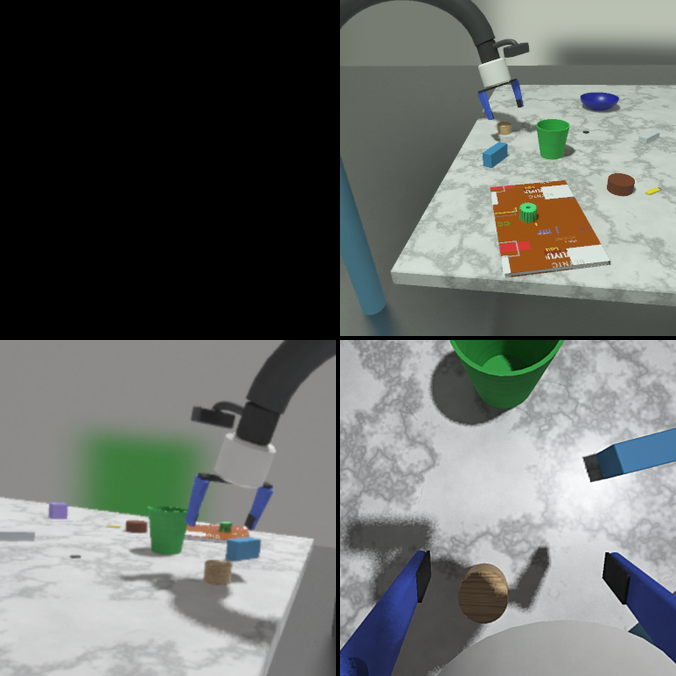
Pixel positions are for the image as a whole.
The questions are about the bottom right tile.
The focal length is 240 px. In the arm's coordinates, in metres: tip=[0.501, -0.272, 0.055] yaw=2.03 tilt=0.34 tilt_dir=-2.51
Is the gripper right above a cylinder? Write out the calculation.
Cylinder: at (483, 593)
Going straight down, the gripper lands at: (511, 544)
Error right in the picture ≈ -0.024 m
Error up in the picture ≈ -0.034 m
Picture right, in the arm's axes = (cos(yaw), sin(yaw)) = (cos(2.03), sin(2.03)) = (-0.443, 0.896)
Picture up, in the arm's axes = (-sin(yaw), cos(yaw)) = (-0.896, -0.443)
Move = error right * picture right + error up * picture up = -0.024 * (-0.443, 0.896) + (-0.034) * (-0.896, -0.443) = (0.041, -0.006) m
Goal = tip + move = (0.501, -0.272) + (0.041, -0.006) = (0.542, -0.278) m
Distance to move = sqrt(0.041^2 + (-0.006)^2) = 0.041 m
Lined up (within 0.02 m)? 0.041 >= 0.02, so no
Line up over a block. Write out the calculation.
Block: at (654, 449)
Going straight down, the gripper lands at: (511, 544)
Error right in the picture ≈ 0.110 m
Error up in the picture ≈ 0.080 m
Picture right, in the arm's axes = (cos(yaw), sin(yaw)) = (cos(2.03), sin(2.03)) = (-0.443, 0.896)
Picture up, in the arm's axes = (-sin(yaw), cos(yaw)) = (-0.896, -0.443)
Move = error right * picture right + error up * picture up = 0.110 * (-0.443, 0.896) + 0.080 * (-0.896, -0.443) = (-0.120, 0.063) m
Goal = tip + move = (0.501, -0.272) + (-0.120, 0.063) = (0.381, -0.209) m
Distance to move = sqrt((-0.120)^2 + 0.063^2) = 0.136 m
Lined up to begin with (within 0.02 m)? 0.136 >= 0.02, so no
